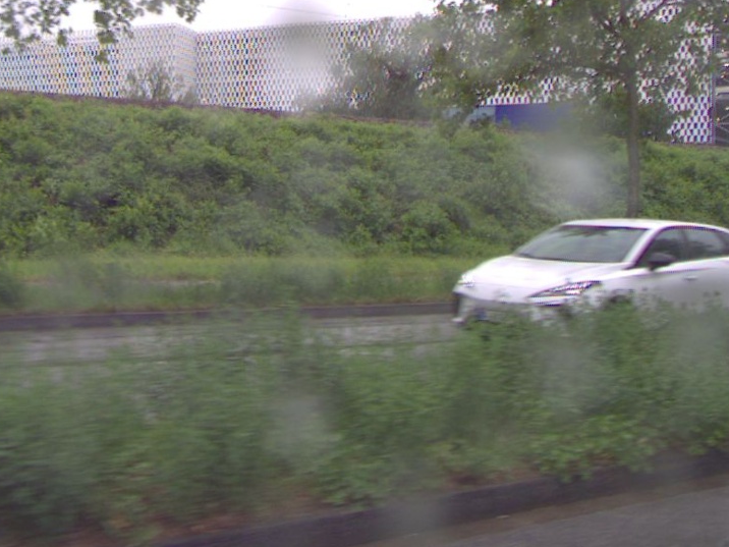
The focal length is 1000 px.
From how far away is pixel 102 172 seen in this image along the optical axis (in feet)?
99.7

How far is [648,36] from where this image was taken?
74.1 feet

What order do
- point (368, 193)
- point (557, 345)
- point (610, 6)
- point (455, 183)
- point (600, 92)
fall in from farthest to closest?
point (455, 183)
point (368, 193)
point (600, 92)
point (610, 6)
point (557, 345)

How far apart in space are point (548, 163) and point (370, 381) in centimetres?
4227

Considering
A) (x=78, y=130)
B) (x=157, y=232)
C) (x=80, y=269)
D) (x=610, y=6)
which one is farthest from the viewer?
(x=78, y=130)

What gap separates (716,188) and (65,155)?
3264cm

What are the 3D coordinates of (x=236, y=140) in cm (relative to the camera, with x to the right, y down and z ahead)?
(-454, -452, 3523)

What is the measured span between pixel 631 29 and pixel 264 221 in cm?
1273

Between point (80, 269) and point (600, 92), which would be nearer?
point (80, 269)

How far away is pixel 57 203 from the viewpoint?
28.4 metres

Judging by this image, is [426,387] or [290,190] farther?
[290,190]

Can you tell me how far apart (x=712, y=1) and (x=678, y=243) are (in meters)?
12.5

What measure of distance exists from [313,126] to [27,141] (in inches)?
515

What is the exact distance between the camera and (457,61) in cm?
2429

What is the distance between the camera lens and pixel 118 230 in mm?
27850

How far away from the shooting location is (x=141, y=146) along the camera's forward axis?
32934 mm

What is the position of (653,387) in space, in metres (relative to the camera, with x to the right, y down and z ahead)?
(1.74, 0.67, 6.79)

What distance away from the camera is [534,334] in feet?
21.3

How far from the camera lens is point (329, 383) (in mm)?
6078

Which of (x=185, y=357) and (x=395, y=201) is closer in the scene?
(x=185, y=357)

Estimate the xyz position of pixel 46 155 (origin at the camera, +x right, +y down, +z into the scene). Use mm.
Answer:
(-10067, -3592, 30553)

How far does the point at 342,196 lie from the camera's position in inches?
1396

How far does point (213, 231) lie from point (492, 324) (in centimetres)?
2362
